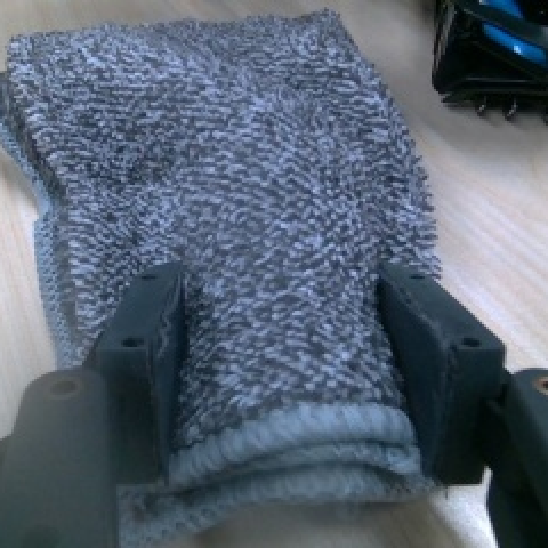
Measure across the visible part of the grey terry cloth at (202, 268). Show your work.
Real size: about 8.4 cm
Endpoints: (43, 297), (435, 228)
Apparent size = sqrt((435 - 43)^2 + (297 - 228)^2) = 398 px
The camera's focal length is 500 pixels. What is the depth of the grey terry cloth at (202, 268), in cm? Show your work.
Depth = focal length * real size / apparent size = 500 * 8.4 / 398 = 10.6 cm
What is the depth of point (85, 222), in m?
0.10
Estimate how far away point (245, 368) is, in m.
0.08
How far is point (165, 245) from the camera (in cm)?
10.0
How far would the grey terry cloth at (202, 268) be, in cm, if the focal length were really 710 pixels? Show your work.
Depth = focal length * real size / apparent size = 710 * 8.4 / 398 = 15.0 cm
